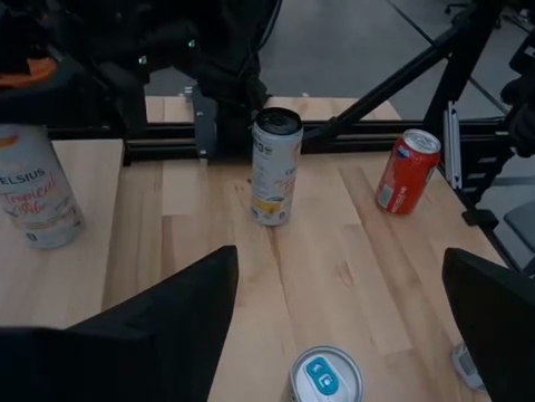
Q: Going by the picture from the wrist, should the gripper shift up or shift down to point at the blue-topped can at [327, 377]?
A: Down
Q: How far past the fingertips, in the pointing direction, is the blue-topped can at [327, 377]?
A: 0.095 meters
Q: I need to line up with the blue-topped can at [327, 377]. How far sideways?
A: 0.004 meters to the left
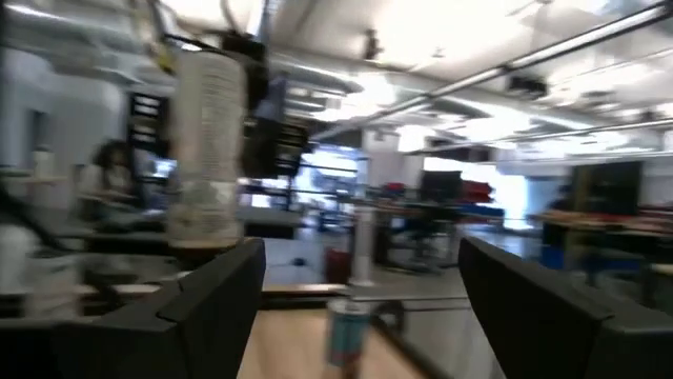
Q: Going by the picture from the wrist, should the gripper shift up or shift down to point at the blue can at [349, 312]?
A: Down
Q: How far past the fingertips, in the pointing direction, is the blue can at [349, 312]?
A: 0.258 meters
